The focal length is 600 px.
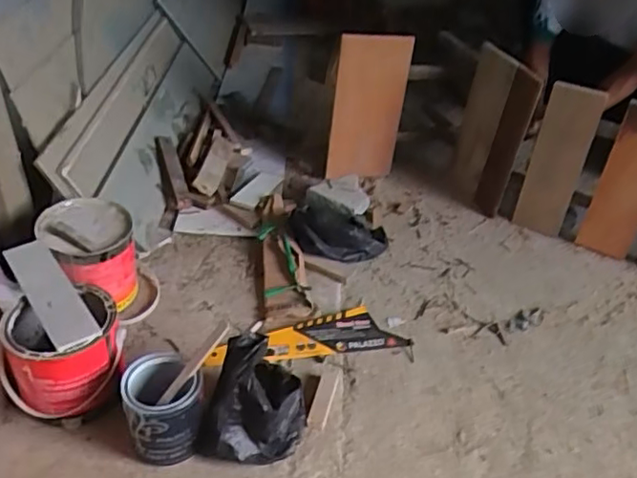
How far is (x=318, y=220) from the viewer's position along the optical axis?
1230mm

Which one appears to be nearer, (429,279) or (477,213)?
(429,279)

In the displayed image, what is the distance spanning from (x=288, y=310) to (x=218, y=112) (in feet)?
2.456

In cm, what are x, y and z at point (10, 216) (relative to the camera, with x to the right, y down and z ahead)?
(-53.4, -3.9, 108.2)

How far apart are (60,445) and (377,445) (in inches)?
18.47

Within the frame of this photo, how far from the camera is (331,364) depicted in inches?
41.30

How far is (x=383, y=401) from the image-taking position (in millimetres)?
1000

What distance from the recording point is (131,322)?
107.9 cm

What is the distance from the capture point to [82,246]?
1.014 meters

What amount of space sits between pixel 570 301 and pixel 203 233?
0.791 metres

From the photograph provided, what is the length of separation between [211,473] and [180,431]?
89 mm

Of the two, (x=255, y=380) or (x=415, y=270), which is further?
(x=415, y=270)

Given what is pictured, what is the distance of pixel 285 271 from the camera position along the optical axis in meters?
1.199

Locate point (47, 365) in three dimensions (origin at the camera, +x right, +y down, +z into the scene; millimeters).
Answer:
(-365, 171, 838)

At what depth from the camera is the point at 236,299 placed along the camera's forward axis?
1.155 m

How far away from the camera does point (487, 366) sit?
1068mm

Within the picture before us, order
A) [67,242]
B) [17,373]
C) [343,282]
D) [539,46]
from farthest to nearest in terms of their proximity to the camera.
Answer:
[539,46], [343,282], [67,242], [17,373]

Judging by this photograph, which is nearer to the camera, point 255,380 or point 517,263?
point 255,380

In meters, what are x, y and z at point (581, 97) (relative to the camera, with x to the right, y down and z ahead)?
(0.565, -0.303, 1.259)

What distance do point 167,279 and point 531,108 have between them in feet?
2.885

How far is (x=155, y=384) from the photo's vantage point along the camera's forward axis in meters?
0.878

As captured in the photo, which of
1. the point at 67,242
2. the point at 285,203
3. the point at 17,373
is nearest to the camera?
the point at 17,373

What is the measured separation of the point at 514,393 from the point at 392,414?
0.228 metres
